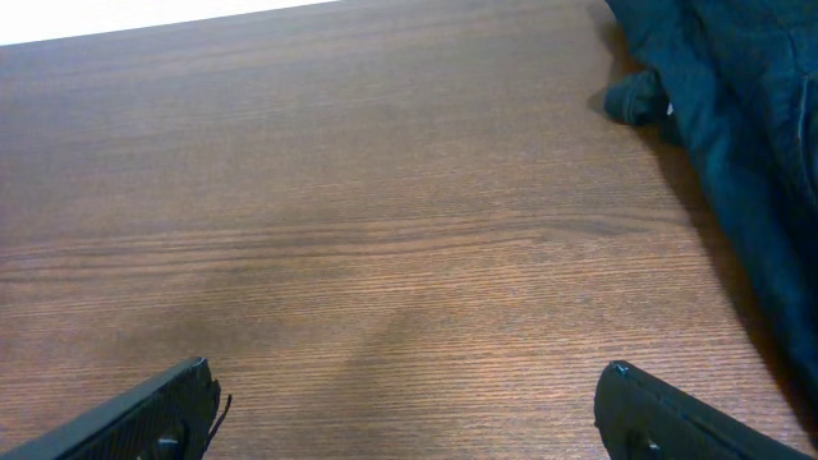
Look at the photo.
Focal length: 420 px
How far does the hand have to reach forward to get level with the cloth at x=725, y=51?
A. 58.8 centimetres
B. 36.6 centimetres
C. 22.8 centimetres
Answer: C
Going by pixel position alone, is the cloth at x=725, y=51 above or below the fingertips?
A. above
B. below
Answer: A
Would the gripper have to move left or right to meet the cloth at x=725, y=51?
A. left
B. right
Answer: B
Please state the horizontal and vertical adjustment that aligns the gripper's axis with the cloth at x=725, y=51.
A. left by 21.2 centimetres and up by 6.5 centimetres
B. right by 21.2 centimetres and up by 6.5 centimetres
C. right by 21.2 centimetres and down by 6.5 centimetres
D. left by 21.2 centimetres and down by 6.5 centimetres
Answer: B
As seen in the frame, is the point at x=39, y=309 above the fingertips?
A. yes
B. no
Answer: A
